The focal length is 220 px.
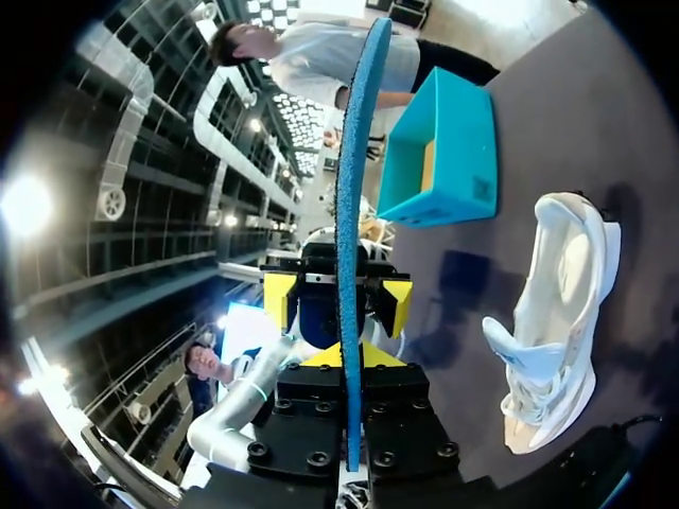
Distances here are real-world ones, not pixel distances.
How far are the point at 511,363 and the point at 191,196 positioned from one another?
21.151 feet

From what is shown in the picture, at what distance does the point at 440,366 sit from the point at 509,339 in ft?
1.21

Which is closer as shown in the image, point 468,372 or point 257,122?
point 468,372

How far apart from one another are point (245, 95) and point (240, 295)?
21.083 ft

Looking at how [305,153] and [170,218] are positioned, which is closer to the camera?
[170,218]

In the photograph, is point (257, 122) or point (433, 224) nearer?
point (433, 224)

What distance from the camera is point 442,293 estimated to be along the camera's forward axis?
48.9 centimetres

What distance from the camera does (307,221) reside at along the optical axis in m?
7.24

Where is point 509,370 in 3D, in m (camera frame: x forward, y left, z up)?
(0.153, -0.145, -0.103)

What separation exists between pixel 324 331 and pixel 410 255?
56.5 centimetres

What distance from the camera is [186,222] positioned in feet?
14.96

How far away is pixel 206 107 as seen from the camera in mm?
3262

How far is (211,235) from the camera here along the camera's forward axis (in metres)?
5.84

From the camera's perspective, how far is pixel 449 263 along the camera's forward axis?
48.2 cm

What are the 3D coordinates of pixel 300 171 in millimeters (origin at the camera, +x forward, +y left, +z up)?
(7494, 1949, 3252)

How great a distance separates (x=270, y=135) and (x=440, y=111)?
8.38m

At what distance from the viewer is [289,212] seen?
761.6 centimetres

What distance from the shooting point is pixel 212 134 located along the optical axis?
12.890 ft

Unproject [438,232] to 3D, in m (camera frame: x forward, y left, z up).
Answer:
(0.554, -0.221, 0.073)

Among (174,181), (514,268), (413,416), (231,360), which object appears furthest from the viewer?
(174,181)

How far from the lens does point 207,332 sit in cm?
571.8

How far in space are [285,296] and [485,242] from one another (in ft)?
1.19

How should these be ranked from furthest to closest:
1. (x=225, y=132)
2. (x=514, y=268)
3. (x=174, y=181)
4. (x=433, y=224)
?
1. (x=225, y=132)
2. (x=174, y=181)
3. (x=433, y=224)
4. (x=514, y=268)
